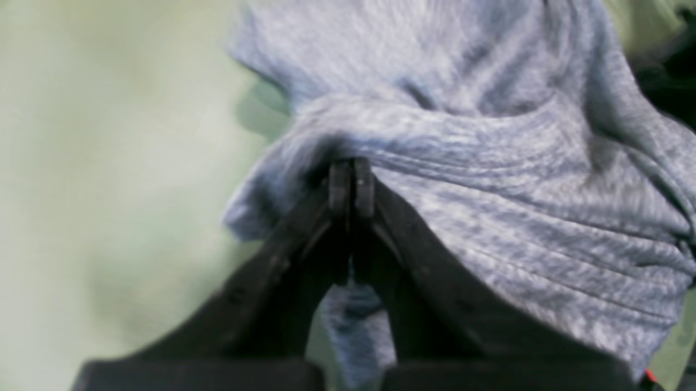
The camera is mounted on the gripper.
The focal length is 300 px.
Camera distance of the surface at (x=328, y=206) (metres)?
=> 0.091 m.
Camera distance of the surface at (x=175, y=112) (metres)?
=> 0.155 m.
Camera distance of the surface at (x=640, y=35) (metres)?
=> 0.201 m.
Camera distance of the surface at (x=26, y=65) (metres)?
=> 0.150 m.
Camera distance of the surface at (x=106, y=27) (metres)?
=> 0.160 m.
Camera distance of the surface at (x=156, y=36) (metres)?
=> 0.162 m.
